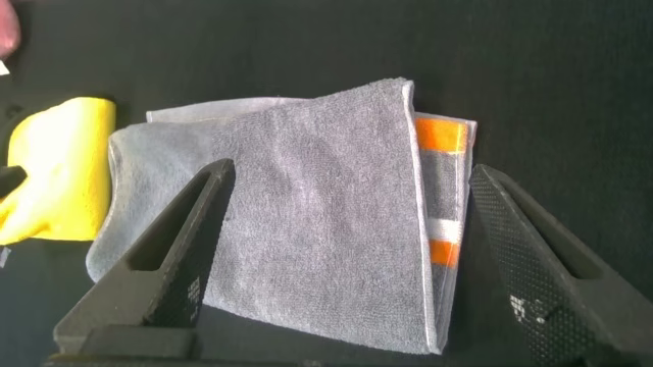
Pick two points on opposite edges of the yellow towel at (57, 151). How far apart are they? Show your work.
Real span: about 14.5 cm
Opposite edges: (52, 238), (61, 104)
Span in the image = sqrt((61 - 52)^2 + (238 - 104)^2) = 134 px
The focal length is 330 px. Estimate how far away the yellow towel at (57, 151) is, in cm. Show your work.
Depth = focal length * real span / span in the image = 330 * 14.5 / 134 = 35.7 cm
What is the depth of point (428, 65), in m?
0.248
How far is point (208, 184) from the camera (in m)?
0.107
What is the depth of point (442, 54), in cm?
24.5
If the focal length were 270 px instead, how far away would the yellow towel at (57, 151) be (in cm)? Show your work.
Depth = focal length * real span / span in the image = 270 * 14.5 / 134 = 29.2 cm
